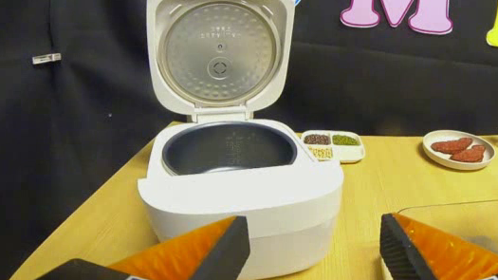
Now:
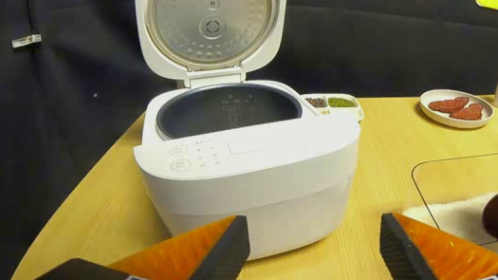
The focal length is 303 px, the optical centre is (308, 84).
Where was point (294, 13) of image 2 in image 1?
[304, 53]
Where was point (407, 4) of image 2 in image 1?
[416, 44]
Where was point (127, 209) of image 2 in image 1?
[130, 227]
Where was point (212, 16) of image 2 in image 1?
[220, 58]
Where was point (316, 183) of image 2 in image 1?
[298, 224]
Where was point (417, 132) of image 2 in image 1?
[416, 173]
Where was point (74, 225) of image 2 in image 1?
[77, 238]
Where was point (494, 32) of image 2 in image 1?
out of view
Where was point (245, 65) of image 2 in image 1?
[250, 105]
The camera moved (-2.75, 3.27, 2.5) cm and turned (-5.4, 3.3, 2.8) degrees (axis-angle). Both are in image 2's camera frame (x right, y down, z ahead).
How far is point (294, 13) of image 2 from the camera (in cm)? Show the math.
Same point in image 1: (304, 53)
Lens distortion: too large to triangulate
Depth ≈ 80.7 cm
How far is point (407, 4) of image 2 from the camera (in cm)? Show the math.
Same point in image 1: (416, 44)
Lens distortion: too large to triangulate
Depth ≈ 81.4 cm
